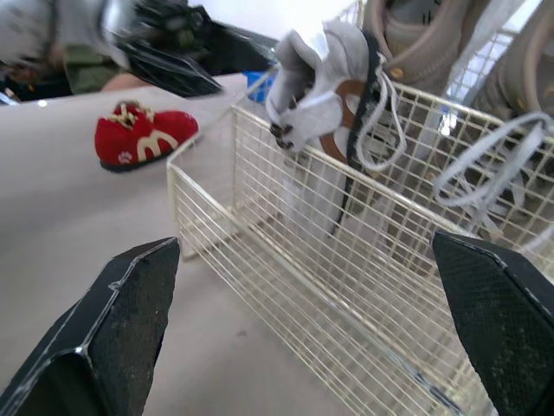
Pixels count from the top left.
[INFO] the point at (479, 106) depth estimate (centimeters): 21.1
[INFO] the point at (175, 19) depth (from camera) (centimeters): 25.6
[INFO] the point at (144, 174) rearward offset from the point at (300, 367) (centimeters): 18.2
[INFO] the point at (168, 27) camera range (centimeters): 25.5
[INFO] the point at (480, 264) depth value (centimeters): 7.7
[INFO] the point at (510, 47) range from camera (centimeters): 19.0
